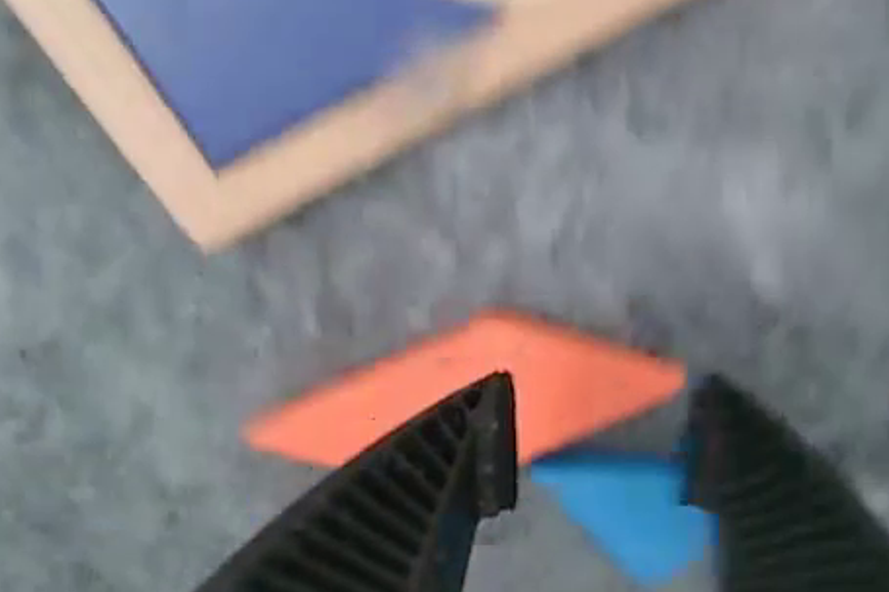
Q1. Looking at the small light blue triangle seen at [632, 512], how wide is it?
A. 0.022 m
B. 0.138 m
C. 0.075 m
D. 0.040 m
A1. A. 0.022 m

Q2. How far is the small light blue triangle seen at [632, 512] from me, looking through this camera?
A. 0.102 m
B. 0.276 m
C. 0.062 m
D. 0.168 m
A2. D. 0.168 m

